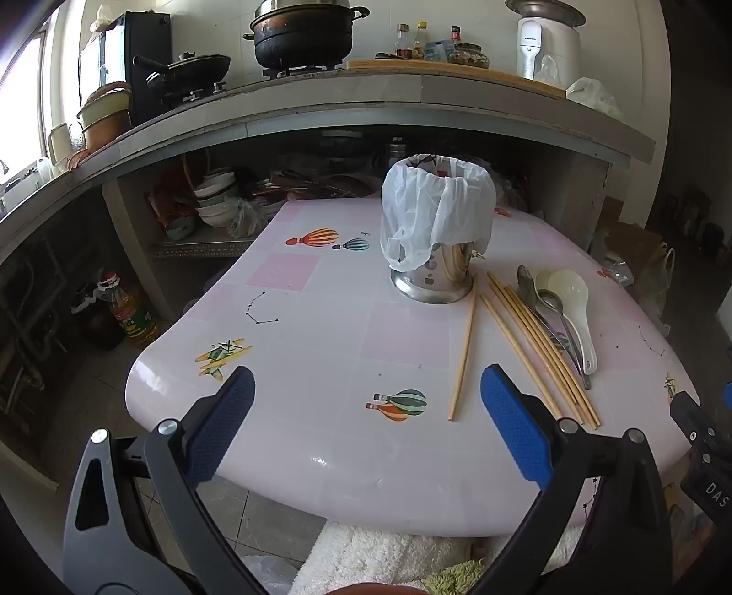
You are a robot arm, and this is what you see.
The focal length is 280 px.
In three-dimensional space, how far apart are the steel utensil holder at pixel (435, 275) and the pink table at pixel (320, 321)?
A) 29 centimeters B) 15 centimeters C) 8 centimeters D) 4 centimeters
B
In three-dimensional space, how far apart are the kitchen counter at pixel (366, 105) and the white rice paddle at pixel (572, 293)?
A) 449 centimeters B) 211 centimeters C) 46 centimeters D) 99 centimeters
C
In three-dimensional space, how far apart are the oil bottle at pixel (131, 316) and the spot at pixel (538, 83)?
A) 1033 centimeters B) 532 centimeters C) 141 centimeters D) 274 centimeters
C
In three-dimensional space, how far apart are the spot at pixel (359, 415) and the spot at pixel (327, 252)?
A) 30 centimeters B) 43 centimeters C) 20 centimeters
A
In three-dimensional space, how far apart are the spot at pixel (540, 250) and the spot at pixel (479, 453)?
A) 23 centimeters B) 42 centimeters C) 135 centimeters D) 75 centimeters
B
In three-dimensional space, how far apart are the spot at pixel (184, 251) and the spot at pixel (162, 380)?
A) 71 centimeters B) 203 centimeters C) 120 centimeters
A
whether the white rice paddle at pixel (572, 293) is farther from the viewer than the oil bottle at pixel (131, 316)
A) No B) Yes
A
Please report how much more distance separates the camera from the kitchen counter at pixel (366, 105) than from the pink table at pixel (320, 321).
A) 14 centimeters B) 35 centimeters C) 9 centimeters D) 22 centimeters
C
